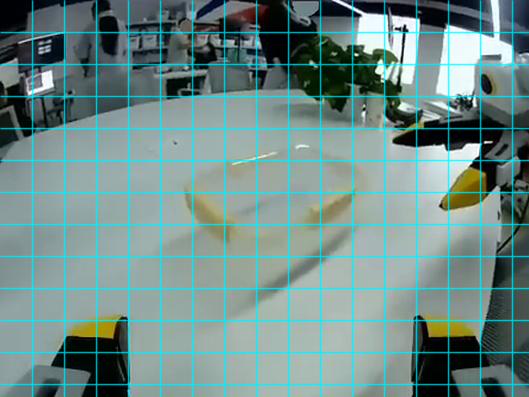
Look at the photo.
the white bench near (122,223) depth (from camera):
28.1 cm
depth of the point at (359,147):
56.2 cm
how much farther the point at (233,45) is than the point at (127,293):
343.7 cm
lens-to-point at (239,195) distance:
34.7 cm
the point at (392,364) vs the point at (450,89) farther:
The point at (450,89)
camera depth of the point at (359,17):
444.9 cm
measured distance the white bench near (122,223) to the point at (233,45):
422.1 cm
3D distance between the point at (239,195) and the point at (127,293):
19.9 cm
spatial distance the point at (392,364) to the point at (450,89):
568.6 cm
